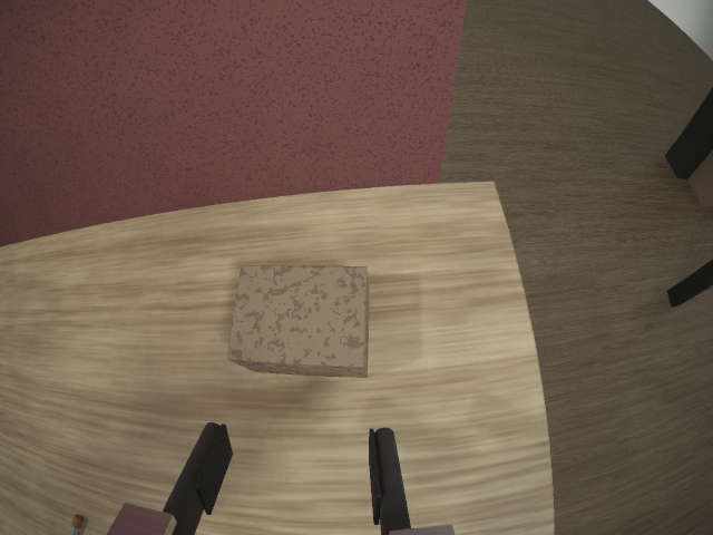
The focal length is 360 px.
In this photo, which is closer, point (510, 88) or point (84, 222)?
point (84, 222)

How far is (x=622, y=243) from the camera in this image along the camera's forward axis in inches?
49.23

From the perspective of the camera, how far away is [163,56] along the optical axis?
31.6cm

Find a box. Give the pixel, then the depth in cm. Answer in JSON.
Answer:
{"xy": [302, 321], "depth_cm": 19.4}

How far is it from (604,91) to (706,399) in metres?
1.87

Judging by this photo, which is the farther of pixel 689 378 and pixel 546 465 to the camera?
pixel 689 378

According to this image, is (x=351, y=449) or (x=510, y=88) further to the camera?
(x=510, y=88)

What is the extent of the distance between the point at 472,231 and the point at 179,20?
0.36 m

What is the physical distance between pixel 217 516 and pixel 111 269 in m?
0.23

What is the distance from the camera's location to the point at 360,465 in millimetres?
199

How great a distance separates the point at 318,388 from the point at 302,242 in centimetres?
11.0

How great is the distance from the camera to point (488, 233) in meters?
0.26

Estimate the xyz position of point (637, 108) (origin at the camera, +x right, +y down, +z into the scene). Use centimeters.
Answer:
(182.4, -103.0, 163.6)

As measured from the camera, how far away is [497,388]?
0.697ft

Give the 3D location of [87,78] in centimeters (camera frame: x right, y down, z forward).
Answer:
(-33.8, -23.7, 31.2)

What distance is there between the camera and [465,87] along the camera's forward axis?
5.614ft

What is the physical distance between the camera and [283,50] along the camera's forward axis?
337 millimetres

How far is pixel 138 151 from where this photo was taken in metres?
0.44
